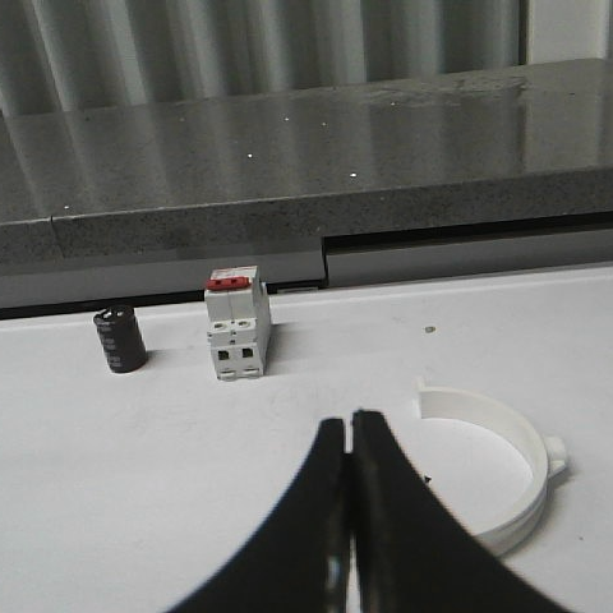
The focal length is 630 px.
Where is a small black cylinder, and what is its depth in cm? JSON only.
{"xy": [118, 331], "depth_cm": 47.7}
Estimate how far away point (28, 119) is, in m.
1.00
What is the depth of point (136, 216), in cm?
54.1
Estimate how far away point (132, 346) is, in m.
0.49
